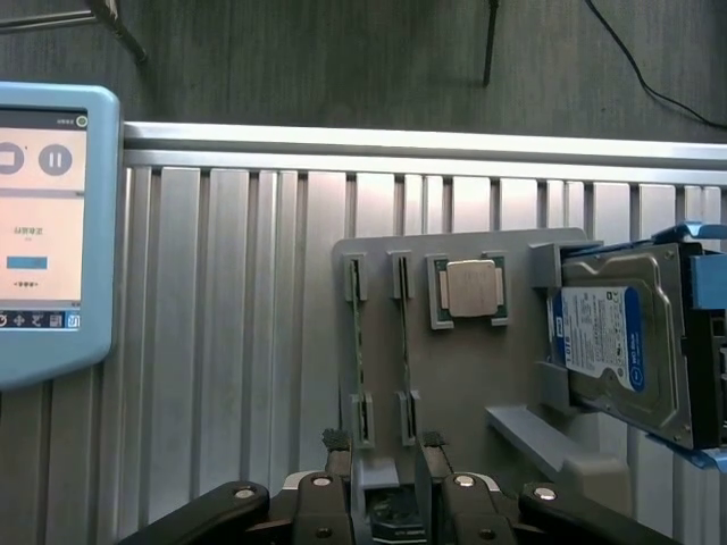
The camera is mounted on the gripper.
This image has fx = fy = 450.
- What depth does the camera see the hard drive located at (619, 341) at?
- 26.1 cm
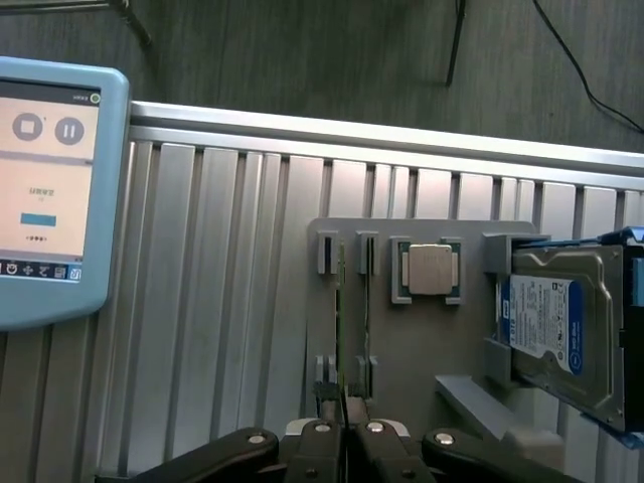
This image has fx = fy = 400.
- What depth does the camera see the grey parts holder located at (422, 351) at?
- 35.5 cm
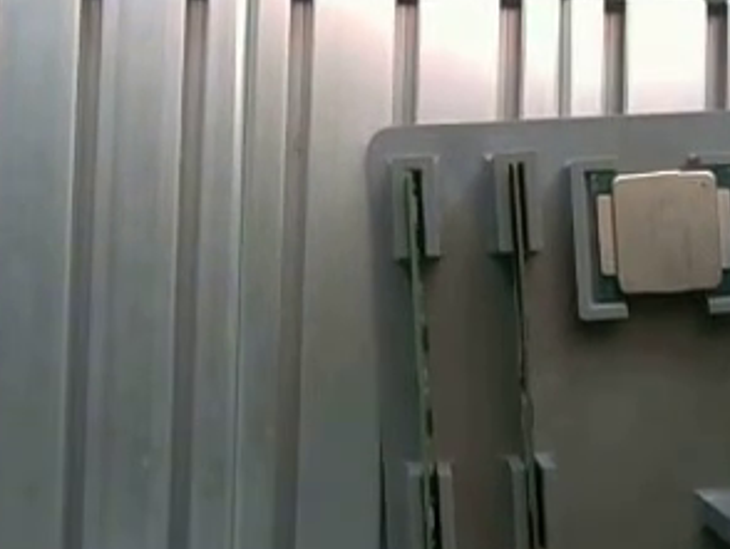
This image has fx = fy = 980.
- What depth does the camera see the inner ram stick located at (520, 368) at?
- 35.3 cm
